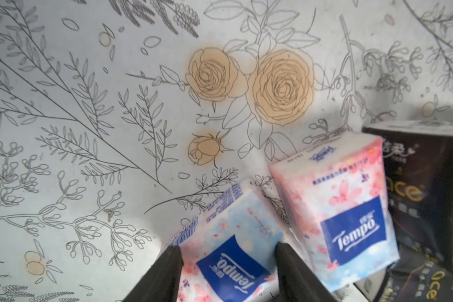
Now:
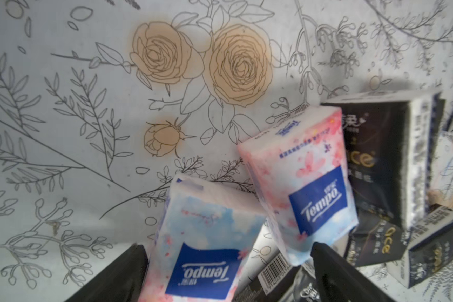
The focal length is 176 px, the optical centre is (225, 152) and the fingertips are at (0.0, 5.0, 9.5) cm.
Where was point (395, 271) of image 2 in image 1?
out of view
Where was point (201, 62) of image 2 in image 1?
[245, 83]
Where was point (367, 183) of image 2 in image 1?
[413, 218]
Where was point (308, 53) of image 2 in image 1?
[352, 77]
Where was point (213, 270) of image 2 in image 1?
[241, 277]
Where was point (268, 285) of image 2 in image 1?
out of view
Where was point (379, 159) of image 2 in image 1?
[429, 194]
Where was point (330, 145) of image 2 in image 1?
[367, 175]
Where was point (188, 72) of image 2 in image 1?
[233, 92]
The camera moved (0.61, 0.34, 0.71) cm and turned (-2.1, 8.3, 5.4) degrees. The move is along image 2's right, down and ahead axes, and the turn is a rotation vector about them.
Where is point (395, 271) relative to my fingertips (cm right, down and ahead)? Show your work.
Match in image 1: out of view, so can't triangulate
Depth by eye ~ 16.3 cm
Right of the camera ~ 15.8 cm
Down from the camera ~ 10.4 cm
From the fingertips = (right, down, depth) - fingertips = (15.8, 10.4, 16.3) - (0.0, 5.0, 9.5) = (15.8, 5.4, 6.8) cm
Between the fingers? no
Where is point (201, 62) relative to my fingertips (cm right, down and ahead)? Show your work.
Match in image 1: (245, 83)
Lens distortion: small
With the camera's turn undone = (245, 83) rotated by (2.1, -8.3, -5.4) degrees = (213, 75)
Disparity in y = 75 - 62 = 13 px
Pixels from centre = 75 - 152 = -77 px
Depth = (focal length * move down - pixels from centre * move ahead) / disparity = (176 * 0.34 - (-77) * 0.71) / 13 = (59.84 - (-54.67)) / 13 = 114.51 / 13 = 8.8 cm
Right of the camera ~ -1.2 cm
Down from the camera ~ -4.2 cm
From the fingertips = (right, down, depth) - fingertips = (-1.2, -4.2, 8.8) - (0.0, 5.0, 9.5) = (-1.2, -9.2, -0.7) cm
Between the fingers? no
